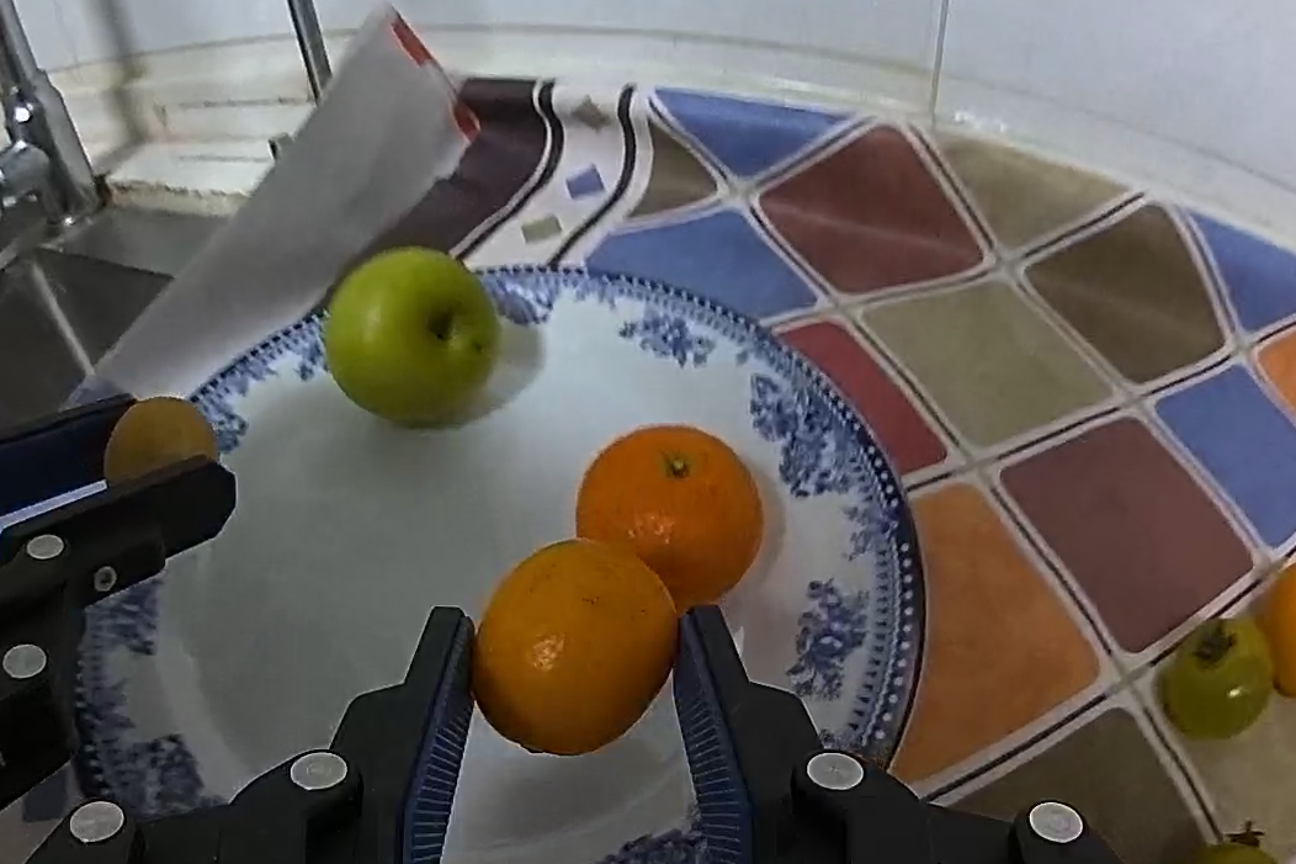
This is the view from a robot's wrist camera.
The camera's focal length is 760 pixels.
> Would turning the camera right swing it away from or toward the green apple?
away from
> Sharing only one half of the picture, left or right, which half would mostly leave out the green apple?
right
> Would a gripper starting at the left edge of the image have more or less risk of hitting the small yellow fruit at pixel <155, 434> than one at the right edge?
more
> If I drag the orange at pixel <579, 629> straight away from the small yellow fruit at pixel <155, 434>, which way does it move in the image, left or right?
right
> Would the orange at pixel <579, 629> lead if the orange at pixel <579, 629> and the green apple got reeled in toward the camera together?
yes
> To make the orange at pixel <579, 629> as far from the camera as the green apple, which way would the orange at pixel <579, 629> need to move, toward the camera or away from the camera?
away from the camera
